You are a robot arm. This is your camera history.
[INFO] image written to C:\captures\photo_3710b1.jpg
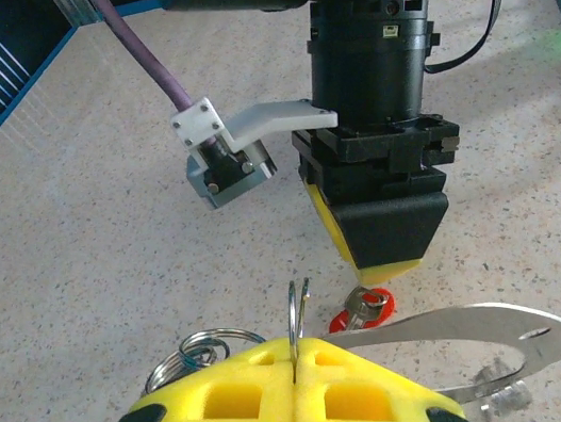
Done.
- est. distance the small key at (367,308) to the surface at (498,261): 9 centimeters
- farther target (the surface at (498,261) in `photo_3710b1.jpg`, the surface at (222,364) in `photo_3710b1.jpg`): the surface at (498,261) in `photo_3710b1.jpg`
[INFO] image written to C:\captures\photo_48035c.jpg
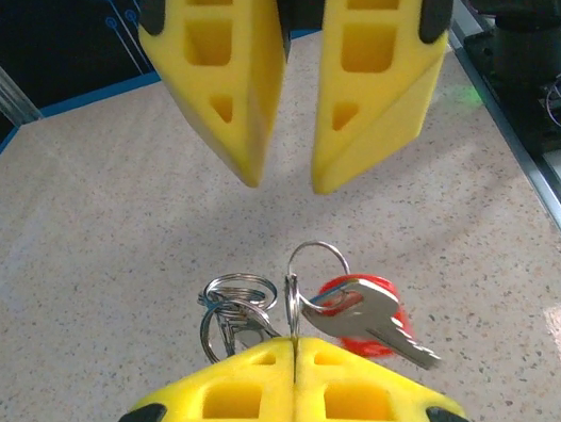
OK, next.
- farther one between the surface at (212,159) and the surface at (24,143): the surface at (24,143)
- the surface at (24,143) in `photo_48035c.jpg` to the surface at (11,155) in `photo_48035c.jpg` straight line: 3 centimeters
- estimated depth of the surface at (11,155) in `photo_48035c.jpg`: 67 centimeters
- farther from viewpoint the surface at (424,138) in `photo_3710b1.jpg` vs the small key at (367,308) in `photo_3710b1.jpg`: the small key at (367,308) in `photo_3710b1.jpg`
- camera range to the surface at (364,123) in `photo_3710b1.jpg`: 20 centimeters
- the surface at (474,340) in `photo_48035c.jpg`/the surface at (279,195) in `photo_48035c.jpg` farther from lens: the surface at (279,195) in `photo_48035c.jpg`
